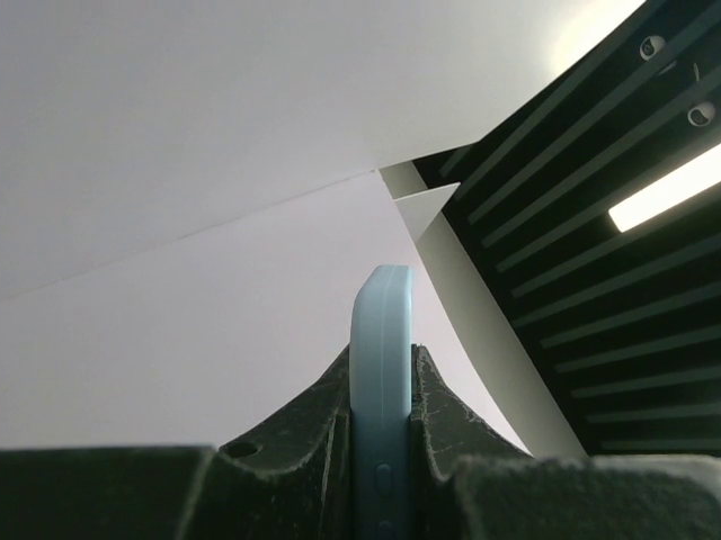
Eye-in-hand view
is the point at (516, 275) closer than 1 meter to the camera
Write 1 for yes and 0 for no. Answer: 0
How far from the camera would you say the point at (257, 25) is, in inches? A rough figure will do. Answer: Around 19 inches.
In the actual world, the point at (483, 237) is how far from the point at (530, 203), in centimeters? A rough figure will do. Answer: Best guess: 39 centimeters.
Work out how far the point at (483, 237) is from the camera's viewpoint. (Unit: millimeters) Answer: The point at (483, 237) sits about 2531 millimeters away.
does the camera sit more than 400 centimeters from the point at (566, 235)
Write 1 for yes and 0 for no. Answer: 0
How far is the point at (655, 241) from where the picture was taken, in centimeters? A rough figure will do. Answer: It's 176 centimeters away.
